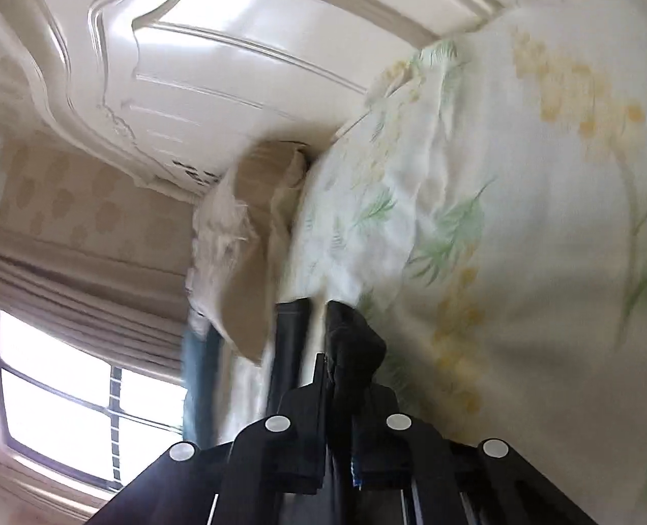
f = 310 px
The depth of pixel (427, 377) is 13.9 centimeters.
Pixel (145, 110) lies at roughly 49.3 centimeters from the camera.
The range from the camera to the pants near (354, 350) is 8.9 centimeters.
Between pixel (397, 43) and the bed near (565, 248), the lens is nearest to the bed near (565, 248).
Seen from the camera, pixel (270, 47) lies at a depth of 28.1 centimeters.
